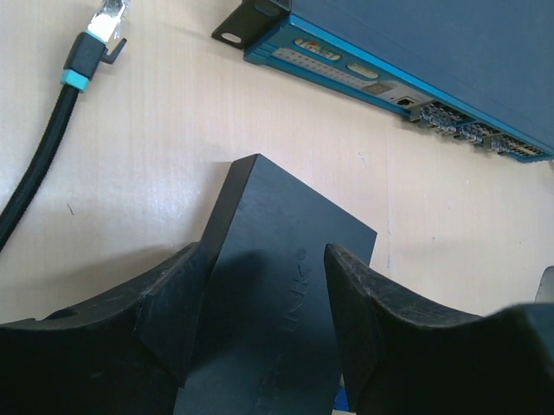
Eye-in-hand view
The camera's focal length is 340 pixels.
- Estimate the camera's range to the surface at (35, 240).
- 5.0 inches
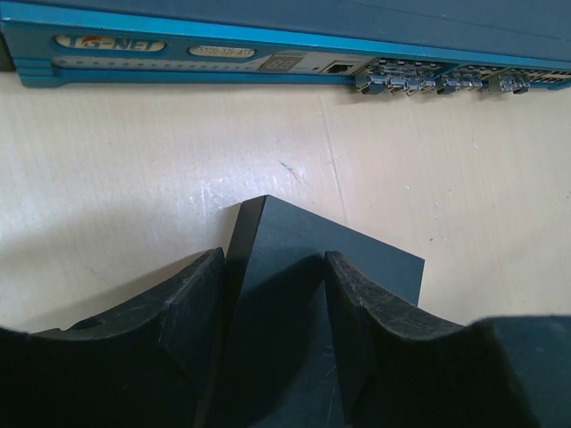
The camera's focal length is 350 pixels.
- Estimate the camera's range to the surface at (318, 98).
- 7.3 inches
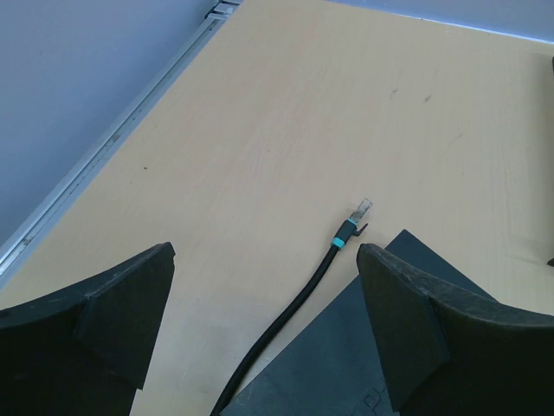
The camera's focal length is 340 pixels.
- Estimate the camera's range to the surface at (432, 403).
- 3.2 inches
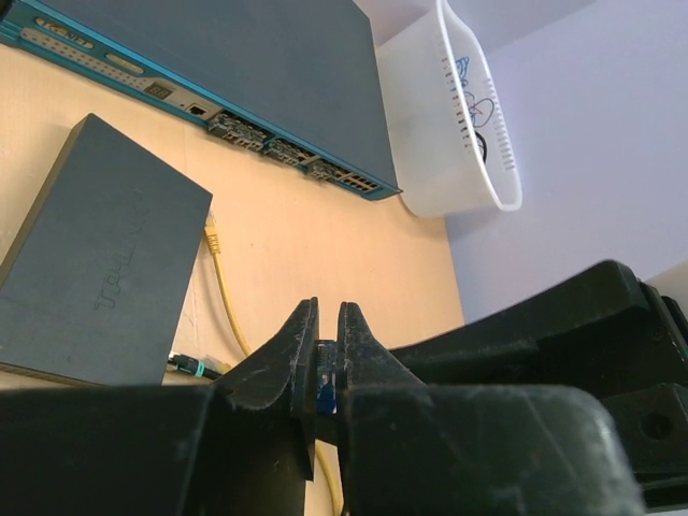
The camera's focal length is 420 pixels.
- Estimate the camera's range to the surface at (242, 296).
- 14.3 inches
